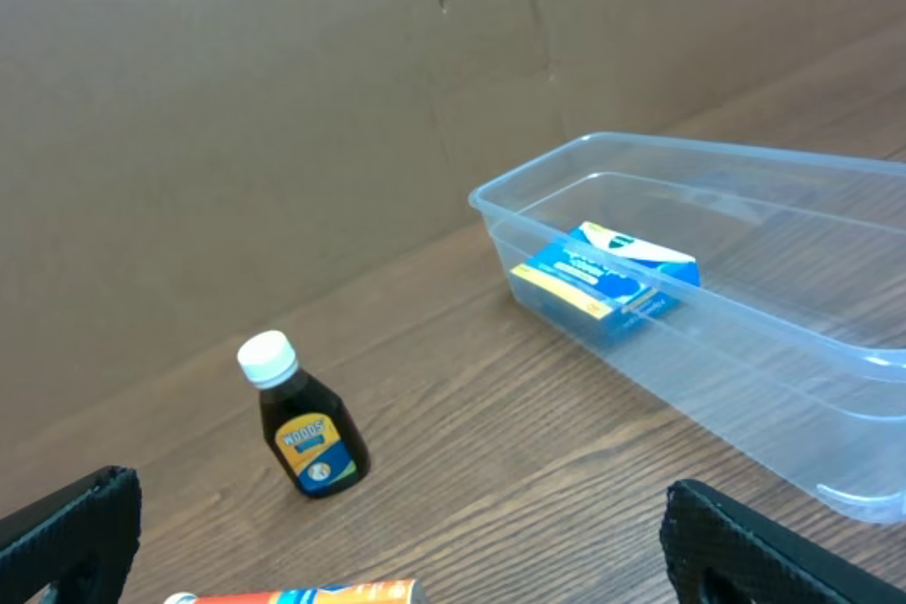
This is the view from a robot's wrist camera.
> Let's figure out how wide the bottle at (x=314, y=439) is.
Around 4.8 centimeters, I'd say.
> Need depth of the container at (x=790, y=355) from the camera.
Its depth is about 20.6 centimeters.
